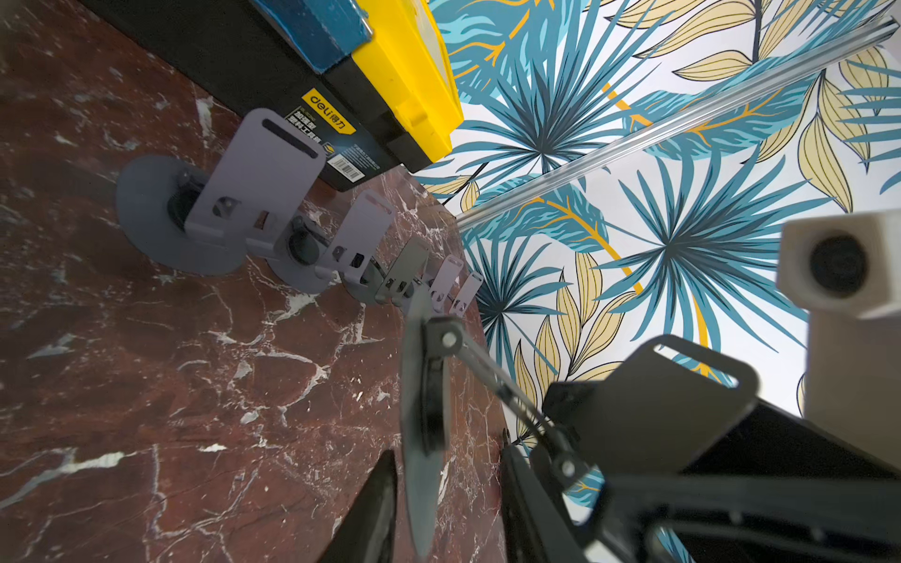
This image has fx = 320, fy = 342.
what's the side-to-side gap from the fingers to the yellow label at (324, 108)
4.6 inches left
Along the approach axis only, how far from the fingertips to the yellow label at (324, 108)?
10.6 inches
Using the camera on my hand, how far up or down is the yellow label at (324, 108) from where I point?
3.5 inches up
